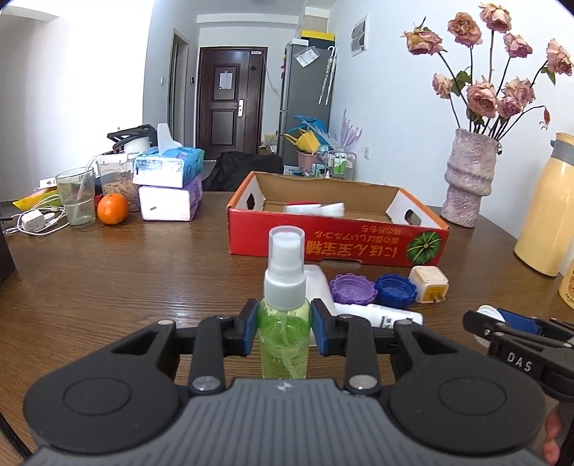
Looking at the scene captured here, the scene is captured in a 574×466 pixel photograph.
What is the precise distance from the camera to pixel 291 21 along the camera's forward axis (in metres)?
3.29

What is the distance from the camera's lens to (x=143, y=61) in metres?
1.89

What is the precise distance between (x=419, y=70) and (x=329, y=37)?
2.01m

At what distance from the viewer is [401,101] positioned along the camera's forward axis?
1.31m

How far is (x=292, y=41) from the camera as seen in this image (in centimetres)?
236.7

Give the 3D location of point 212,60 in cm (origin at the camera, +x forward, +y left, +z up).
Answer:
(368.8, 124.3, 302.6)

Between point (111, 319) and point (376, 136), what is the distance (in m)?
1.82

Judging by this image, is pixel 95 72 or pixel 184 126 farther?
pixel 184 126

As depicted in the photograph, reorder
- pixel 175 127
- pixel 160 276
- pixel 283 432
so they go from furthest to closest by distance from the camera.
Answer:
pixel 175 127, pixel 160 276, pixel 283 432

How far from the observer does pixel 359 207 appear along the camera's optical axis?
56.6 centimetres

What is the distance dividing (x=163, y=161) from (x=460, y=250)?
1.891 feet

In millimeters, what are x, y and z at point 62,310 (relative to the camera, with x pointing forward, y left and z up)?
(223, 260, -84)

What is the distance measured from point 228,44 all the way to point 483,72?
14.063 ft

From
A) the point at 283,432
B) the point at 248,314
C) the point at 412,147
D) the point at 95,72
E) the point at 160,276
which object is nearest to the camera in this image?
the point at 283,432

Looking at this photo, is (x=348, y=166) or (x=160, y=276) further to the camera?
(x=348, y=166)

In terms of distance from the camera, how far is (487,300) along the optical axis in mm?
305

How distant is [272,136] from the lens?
4.25 m

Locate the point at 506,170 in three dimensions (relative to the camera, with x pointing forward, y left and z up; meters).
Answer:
(0.637, -0.724, 0.226)

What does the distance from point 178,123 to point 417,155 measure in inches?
136.47

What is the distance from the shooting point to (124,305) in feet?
0.84

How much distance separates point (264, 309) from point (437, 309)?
26.1 cm

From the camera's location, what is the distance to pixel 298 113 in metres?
2.77

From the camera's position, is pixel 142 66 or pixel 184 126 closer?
pixel 142 66
